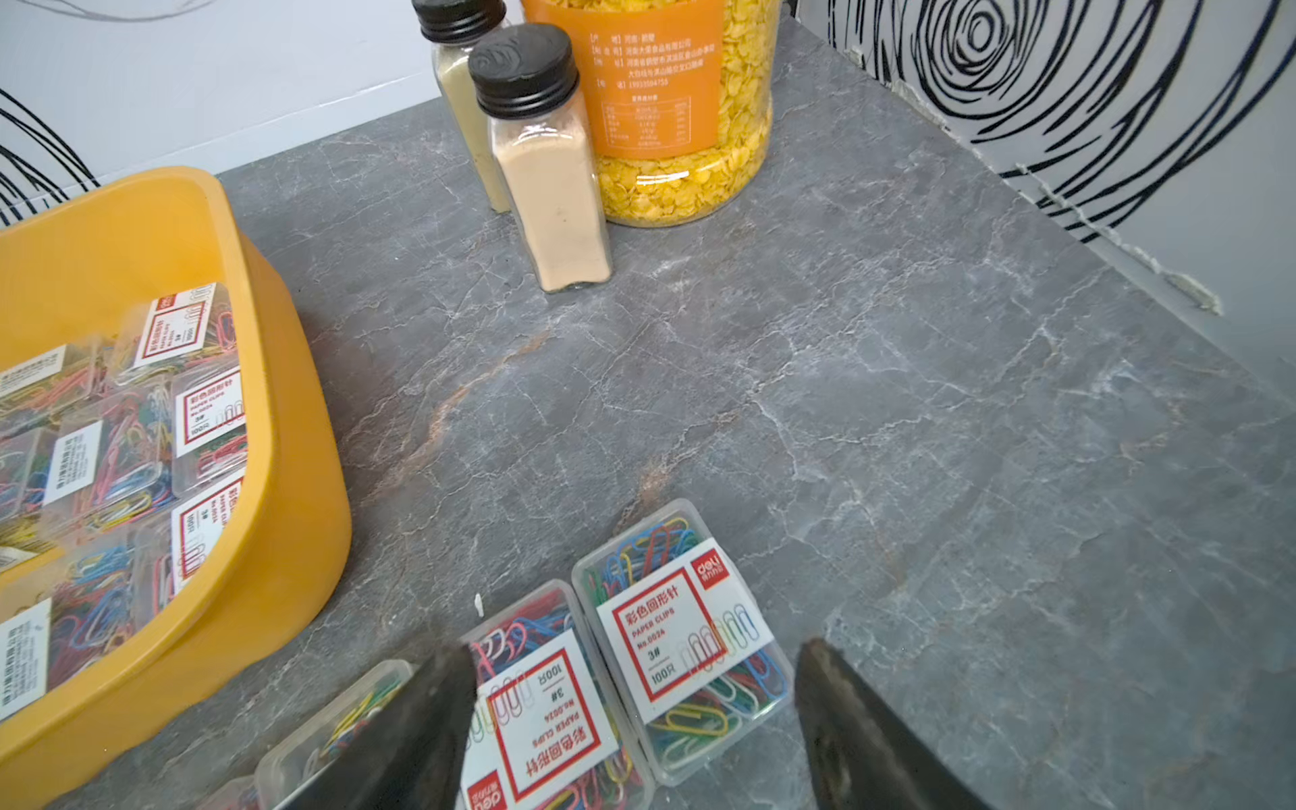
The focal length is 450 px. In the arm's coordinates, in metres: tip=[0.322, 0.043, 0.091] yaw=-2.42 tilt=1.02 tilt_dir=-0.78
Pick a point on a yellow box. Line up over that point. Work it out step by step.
Yellow box: at (142, 240)
Going straight down, the gripper lands at: (657, 677)
Gap right in the image ≈ -0.272 m
Gap up in the image ≈ 0.187 m
Image right, in the arm's axes = (cos(yaw), sin(yaw)) = (cos(-2.42), sin(-2.42)) = (-0.751, -0.661)
Image up, in the arm's axes = (-sin(yaw), cos(yaw)) = (0.661, -0.751)
Move = gap right × image right + gap up × image up = -0.272 × (-0.751, -0.661) + 0.187 × (0.661, -0.751) = (0.328, 0.039) m
Goal = tip + move = (0.322, 0.043) + (0.328, 0.039) = (0.650, 0.082) m
Length of the move = √(0.328² + 0.039²) = 0.330 m
Lined up already (within 0.02 m)? 0.330 ≥ 0.02, so no
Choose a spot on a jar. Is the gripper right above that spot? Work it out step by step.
Jar: at (672, 60)
Going straight down, the gripper lands at: (657, 677)
Gap right in the image ≈ 0.015 m
Gap up in the image ≈ 0.214 m
Image right, in the arm's axes = (cos(yaw), sin(yaw)) = (cos(-2.42), sin(-2.42)) = (-0.751, -0.661)
Image up, in the arm's axes = (-sin(yaw), cos(yaw)) = (0.661, -0.751)
Move = gap right × image right + gap up × image up = 0.015 × (-0.751, -0.661) + 0.214 × (0.661, -0.751) = (0.130, -0.171) m
Goal = tip + move = (0.322, 0.043) + (0.130, -0.171) = (0.452, -0.128) m
Length of the move = √(0.130² + (-0.171)²) = 0.215 m
Lined up (within 0.02 m)? 0.215 ≥ 0.02, so no
